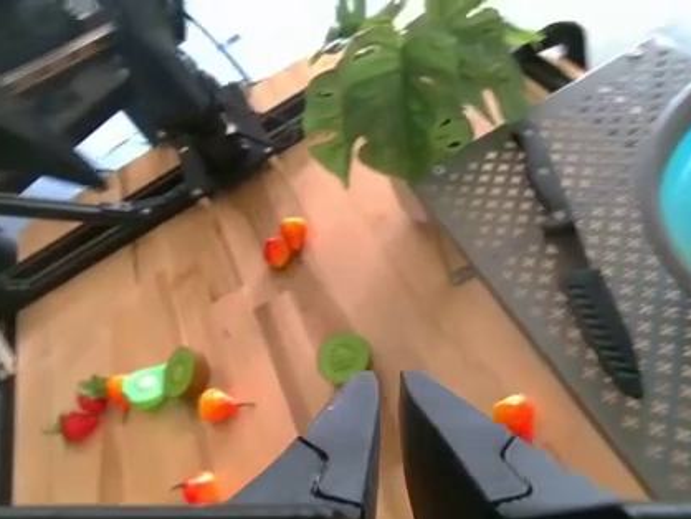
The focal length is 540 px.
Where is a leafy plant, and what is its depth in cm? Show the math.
Pixel: (387, 101)
Edge pixels: (306, 91), (523, 91)
Size in the image = 523 − 306 = 217 px
Actual size ≈ 16.6 cm
Distance = focal length × actual size ÷ size in the image = 540 × 16.6 ÷ 217 = 41.3 cm
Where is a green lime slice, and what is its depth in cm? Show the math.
Pixel: (343, 349)
Edge pixels: (319, 370), (366, 342)
Size in the image = √((366 − 319)² + (370 − 342)²) = 55 px
Actual size ≈ 4.8 cm
Distance = focal length × actual size ÷ size in the image = 540 × 4.8 ÷ 55 = 47.1 cm
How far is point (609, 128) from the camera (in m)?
0.366
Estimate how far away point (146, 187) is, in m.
0.758
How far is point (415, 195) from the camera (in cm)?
40.4
